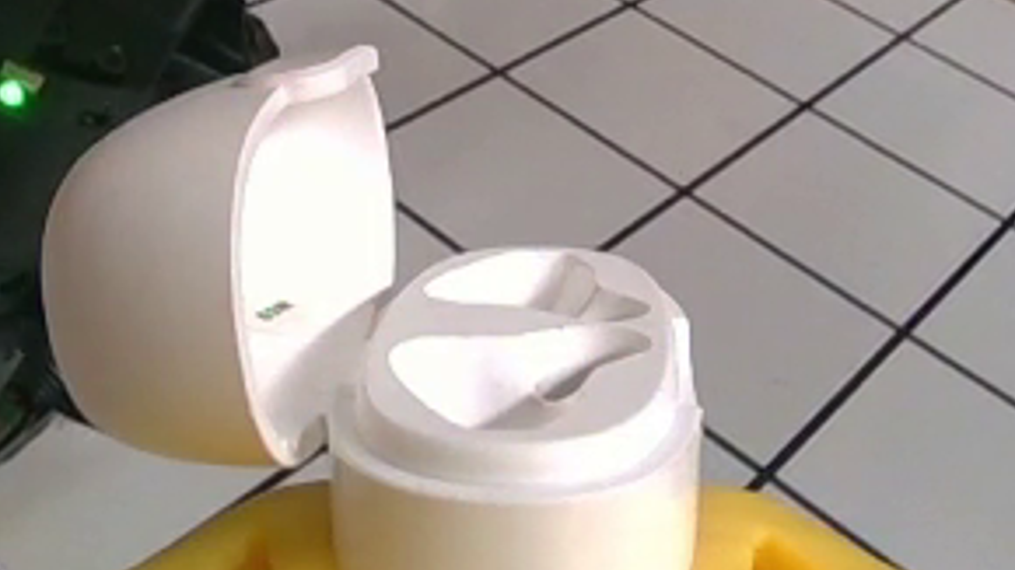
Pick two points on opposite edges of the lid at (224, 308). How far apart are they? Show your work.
Physical span ≈ 2.1 cm
Edge pixels: (200, 89), (242, 461)
Span in pixels = √((242 - 200)² + (461 - 89)²) = 374 px
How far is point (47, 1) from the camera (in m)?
0.207
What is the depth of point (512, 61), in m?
0.613
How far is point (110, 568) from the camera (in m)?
0.375
